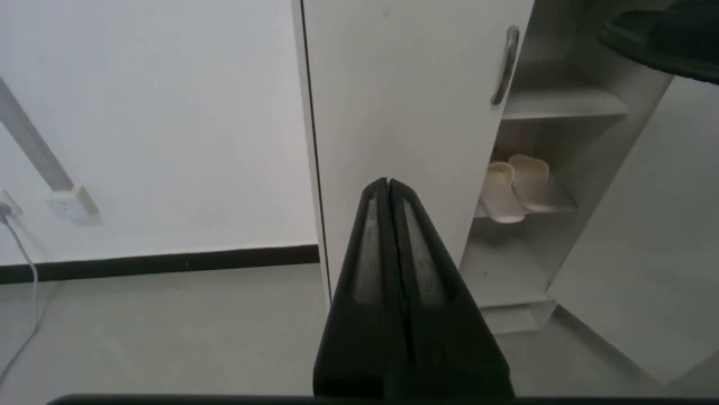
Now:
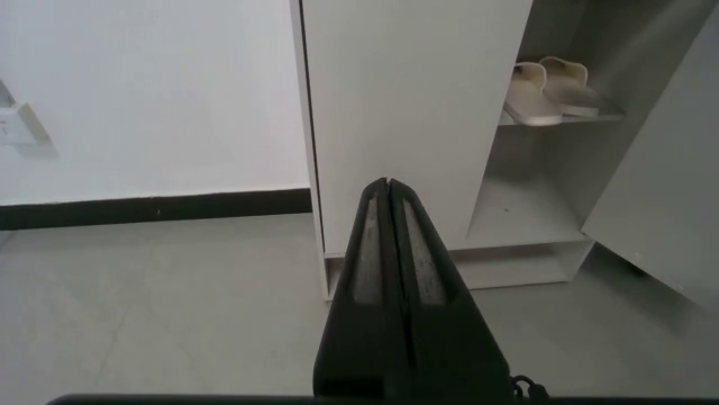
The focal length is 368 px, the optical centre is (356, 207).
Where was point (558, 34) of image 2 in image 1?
[529, 127]
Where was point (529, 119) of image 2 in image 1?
[498, 218]
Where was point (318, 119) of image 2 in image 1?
[330, 233]
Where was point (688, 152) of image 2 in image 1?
[620, 250]
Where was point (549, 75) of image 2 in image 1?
[517, 171]
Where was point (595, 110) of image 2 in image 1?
[553, 207]
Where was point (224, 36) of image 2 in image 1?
[248, 135]
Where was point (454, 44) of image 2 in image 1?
[434, 184]
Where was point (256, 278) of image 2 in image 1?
[273, 326]
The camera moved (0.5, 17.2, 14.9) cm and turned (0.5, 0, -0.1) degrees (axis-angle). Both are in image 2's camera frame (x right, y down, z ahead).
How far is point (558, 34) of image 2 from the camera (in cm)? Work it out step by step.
In image 1: (529, 127)
Lens distortion: small
With the camera's turn undone = (529, 127) rotated by (-0.5, 0, 0.1) degrees = (529, 131)
Disparity in y = 131 - 34 = 97 px
Pixels from centre = 131 - 207 = -76 px
Depth = (focal length * move down - pixels from centre * move ahead) / disparity = (368 * 17.2 - (-76) * 14.9) / 97 = (6329.6 - (-1132.4)) / 97 = 7462 / 97 = 76.9 cm
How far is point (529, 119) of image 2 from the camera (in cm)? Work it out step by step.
In image 1: (498, 218)
Lens distortion: small
With the camera's turn undone = (498, 218) rotated by (-0.5, 0, 0.1) degrees = (498, 221)
Disparity in y = 221 - 119 = 102 px
Pixels from centre = 221 - 207 = 14 px
Depth = (focal length * move down - pixels from centre * move ahead) / disparity = (368 * 17.2 - 14 * 14.9) / 102 = (6329.6 - 208.6) / 102 = 6121 / 102 = 60.0 cm
